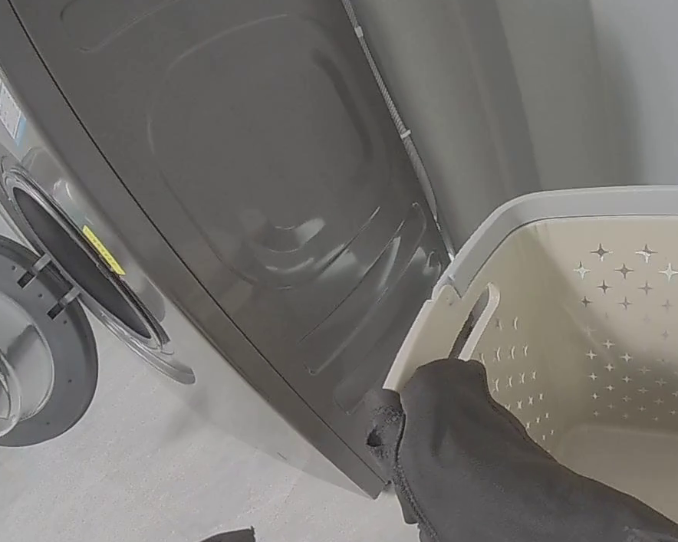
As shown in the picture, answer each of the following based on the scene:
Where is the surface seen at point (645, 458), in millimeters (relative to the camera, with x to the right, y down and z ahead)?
(383, 234, 369)

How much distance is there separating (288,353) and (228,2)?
365 mm

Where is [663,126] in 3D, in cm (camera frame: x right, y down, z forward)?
(47.1, -24.1, 46.5)

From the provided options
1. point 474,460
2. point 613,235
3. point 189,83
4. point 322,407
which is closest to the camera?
point 474,460

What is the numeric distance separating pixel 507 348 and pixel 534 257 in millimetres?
90

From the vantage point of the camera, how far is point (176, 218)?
347 mm

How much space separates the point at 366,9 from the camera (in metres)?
0.57

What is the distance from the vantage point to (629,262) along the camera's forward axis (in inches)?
11.49

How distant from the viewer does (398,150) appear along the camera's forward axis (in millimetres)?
566

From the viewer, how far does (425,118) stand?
657 millimetres

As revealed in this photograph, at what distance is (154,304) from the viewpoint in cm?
37.8

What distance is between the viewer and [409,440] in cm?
17.7

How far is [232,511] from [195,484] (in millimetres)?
156

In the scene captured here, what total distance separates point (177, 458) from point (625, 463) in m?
0.94

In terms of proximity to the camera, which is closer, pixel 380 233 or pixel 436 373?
pixel 436 373

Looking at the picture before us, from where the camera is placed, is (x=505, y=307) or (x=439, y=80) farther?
(x=439, y=80)

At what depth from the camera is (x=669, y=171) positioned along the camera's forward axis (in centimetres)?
49.3

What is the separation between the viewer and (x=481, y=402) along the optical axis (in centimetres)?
21.2

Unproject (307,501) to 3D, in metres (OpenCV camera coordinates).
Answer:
(-0.066, 0.383, 0.608)

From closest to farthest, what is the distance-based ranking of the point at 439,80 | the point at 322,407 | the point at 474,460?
the point at 474,460 → the point at 322,407 → the point at 439,80

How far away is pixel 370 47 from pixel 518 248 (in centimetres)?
40.9

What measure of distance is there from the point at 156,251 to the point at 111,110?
0.395 feet

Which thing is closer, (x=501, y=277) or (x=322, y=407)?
(x=501, y=277)
